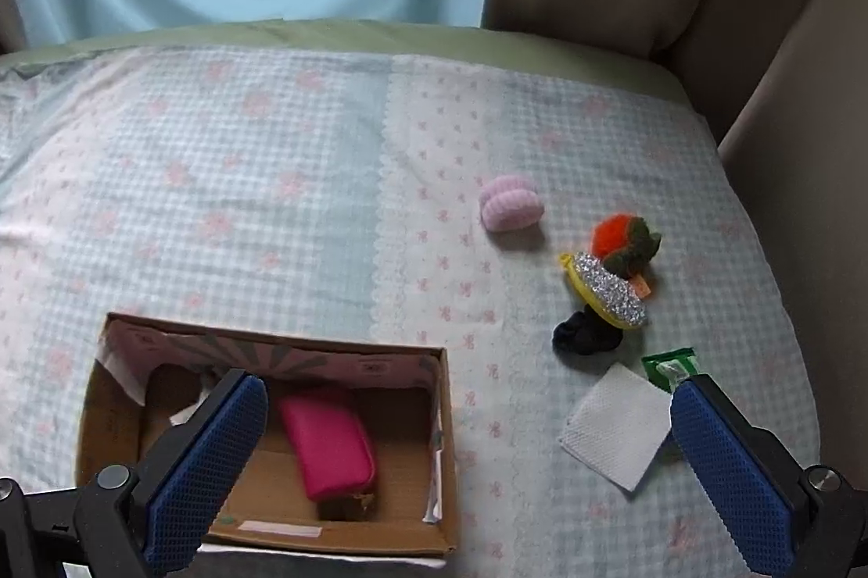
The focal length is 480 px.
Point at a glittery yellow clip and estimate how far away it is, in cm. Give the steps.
Position in the image: (603, 291)
Edges: (566, 252), (640, 326)
Size in the image = sqrt((640 - 566)**2 + (326 - 252)**2) = 105 px
Physical size ~ 11.2 cm
Distance = focal length * physical size / size in the image = 480 * 11.2 / 105 = 51.2 cm
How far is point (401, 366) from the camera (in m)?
0.403
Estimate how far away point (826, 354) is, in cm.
62.6
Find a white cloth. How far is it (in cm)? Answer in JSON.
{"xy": [616, 432], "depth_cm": 45.1}
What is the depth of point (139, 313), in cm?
44.3
